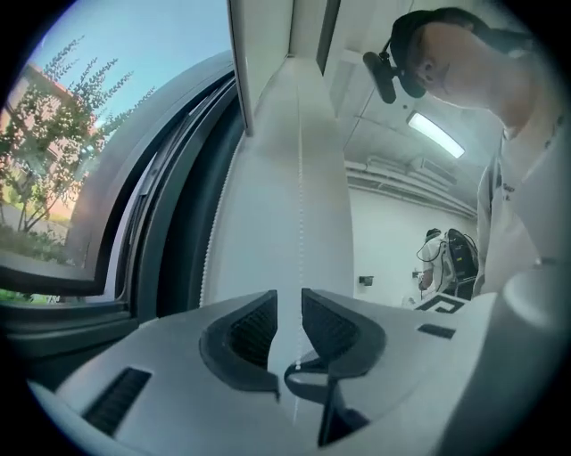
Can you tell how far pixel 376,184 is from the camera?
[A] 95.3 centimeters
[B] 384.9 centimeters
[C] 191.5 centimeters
[C] 191.5 centimeters
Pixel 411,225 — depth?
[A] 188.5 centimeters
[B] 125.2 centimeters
[A] 188.5 centimeters
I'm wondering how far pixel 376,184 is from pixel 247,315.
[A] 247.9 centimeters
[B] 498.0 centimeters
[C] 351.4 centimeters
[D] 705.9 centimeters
[A] 247.9 centimeters
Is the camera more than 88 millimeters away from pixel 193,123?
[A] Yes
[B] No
[A] Yes
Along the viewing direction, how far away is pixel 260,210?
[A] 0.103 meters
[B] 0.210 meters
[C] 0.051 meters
[B] 0.210 meters
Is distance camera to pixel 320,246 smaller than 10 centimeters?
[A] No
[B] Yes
[A] No
